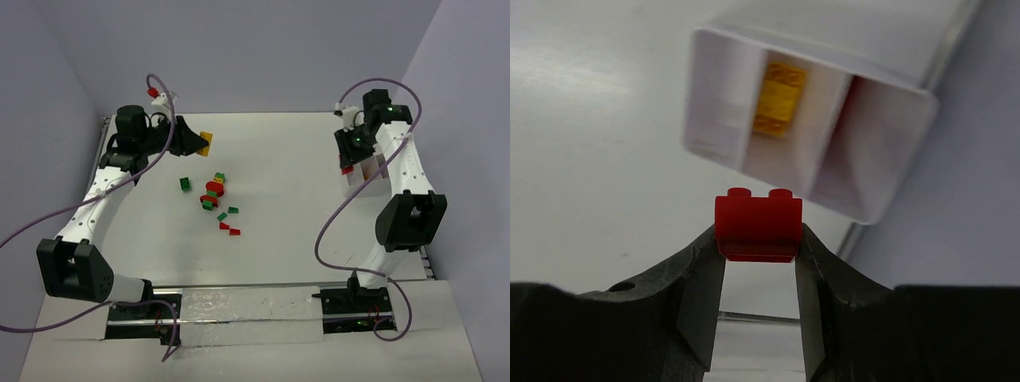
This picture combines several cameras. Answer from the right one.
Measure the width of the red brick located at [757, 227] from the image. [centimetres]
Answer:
3.2 cm.
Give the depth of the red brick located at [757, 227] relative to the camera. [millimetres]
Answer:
112 mm.
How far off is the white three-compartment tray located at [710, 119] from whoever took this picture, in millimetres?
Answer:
306 mm.
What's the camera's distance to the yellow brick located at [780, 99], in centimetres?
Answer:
28.2 cm.
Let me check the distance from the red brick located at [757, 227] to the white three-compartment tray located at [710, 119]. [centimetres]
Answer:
21.7 cm.
